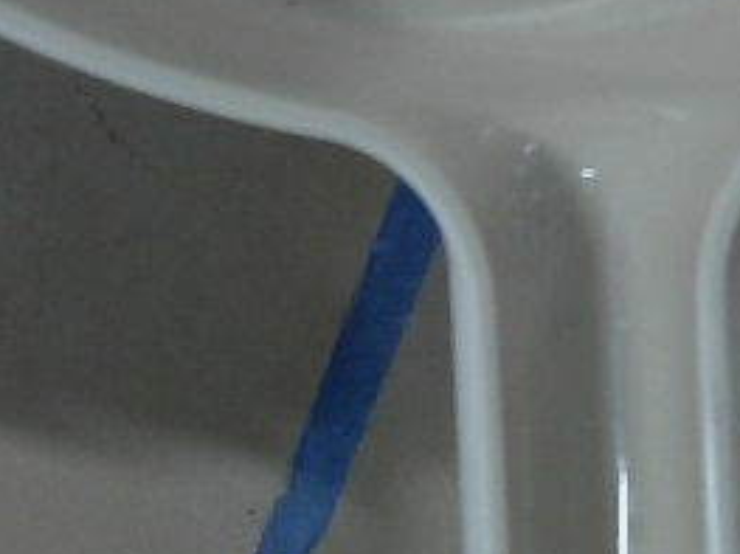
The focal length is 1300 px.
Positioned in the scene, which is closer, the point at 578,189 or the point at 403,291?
the point at 578,189

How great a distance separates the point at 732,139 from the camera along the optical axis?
146 mm

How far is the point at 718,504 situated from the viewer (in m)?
0.139

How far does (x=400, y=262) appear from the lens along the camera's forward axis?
0.217 metres

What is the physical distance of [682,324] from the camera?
14.3 cm

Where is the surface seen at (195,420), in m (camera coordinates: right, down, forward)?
(-0.029, 0.024, 0.221)

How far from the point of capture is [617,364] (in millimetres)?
146

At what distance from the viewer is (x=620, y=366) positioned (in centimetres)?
14.6

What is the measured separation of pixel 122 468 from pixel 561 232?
0.104 meters

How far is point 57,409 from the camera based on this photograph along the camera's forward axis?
0.220 m

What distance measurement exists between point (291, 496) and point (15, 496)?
4.5 centimetres

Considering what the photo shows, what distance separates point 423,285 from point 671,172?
0.250 feet

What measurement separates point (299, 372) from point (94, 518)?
4.3 cm

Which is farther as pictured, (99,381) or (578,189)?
(99,381)

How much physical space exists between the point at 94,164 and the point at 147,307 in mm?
24

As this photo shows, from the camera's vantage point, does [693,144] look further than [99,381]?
No

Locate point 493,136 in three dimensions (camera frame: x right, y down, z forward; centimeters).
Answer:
(1.4, -1.6, 15.2)

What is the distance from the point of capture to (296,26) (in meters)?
0.193

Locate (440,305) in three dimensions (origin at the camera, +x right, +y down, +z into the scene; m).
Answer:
(0.012, 0.005, 0.219)

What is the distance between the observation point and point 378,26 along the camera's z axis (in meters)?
0.195
